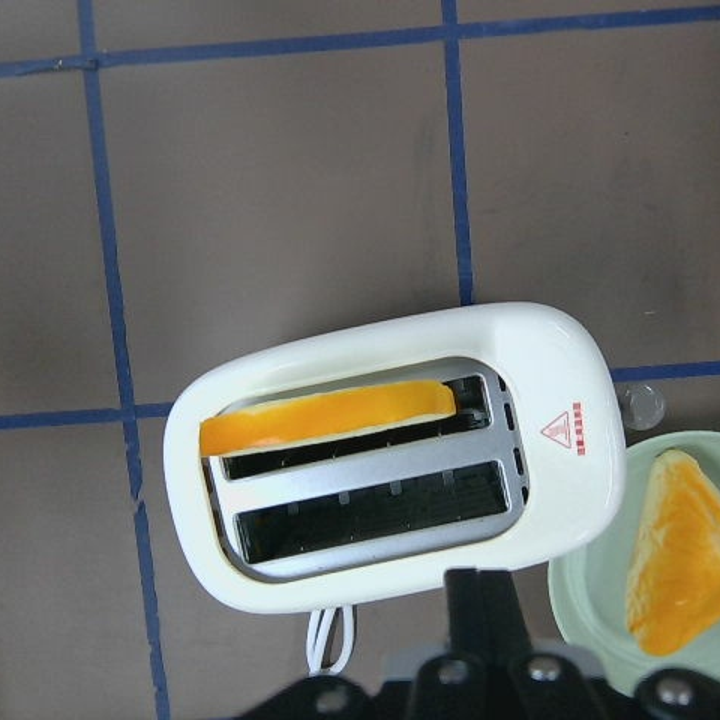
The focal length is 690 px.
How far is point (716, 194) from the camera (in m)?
0.476
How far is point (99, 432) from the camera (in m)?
0.492
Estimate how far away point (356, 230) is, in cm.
47.7
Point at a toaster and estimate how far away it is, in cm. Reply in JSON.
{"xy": [504, 483], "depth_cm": 33.2}
